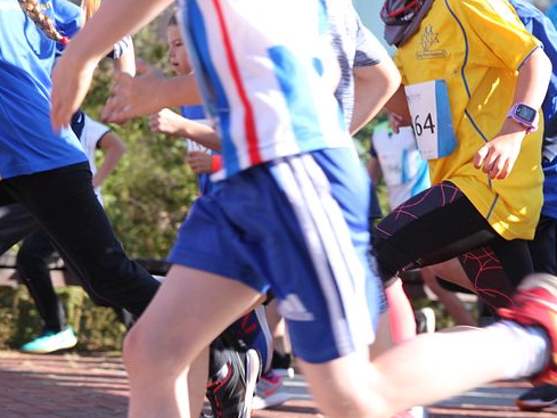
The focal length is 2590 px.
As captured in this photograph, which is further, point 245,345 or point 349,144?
point 245,345

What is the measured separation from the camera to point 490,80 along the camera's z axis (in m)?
8.73

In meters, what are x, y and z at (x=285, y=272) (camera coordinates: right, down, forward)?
(0.01, 0.14, 5.61)

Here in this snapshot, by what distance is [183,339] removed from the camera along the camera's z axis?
5.97m

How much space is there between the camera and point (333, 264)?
5.58 metres

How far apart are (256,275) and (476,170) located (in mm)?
2907

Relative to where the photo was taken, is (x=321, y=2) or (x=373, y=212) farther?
(x=373, y=212)

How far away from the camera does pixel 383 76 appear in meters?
7.42

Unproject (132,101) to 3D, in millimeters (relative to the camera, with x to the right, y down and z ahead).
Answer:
(-315, -231, 5583)

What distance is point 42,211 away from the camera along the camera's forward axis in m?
8.50

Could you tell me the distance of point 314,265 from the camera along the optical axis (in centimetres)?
556

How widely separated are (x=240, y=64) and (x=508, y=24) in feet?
9.91

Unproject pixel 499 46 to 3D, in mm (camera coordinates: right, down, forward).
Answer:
(721, -532, 8455)

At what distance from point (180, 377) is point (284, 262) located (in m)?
0.66

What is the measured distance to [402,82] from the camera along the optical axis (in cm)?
913

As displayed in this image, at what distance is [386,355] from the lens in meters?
6.01

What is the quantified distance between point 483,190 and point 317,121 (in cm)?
295

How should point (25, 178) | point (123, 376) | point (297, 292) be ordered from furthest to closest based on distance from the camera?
point (123, 376), point (25, 178), point (297, 292)

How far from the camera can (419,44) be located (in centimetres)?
889

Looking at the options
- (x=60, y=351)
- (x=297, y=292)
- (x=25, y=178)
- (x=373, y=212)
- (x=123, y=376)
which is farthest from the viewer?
(x=60, y=351)

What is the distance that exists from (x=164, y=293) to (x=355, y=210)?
50cm

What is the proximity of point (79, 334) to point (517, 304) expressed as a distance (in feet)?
33.0
